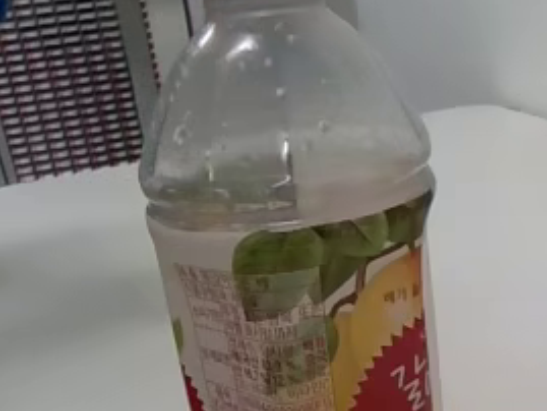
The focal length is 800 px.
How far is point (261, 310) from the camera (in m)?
0.17
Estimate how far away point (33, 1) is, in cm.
286.2
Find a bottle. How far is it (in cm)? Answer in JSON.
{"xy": [287, 212], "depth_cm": 15.9}
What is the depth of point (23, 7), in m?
2.86
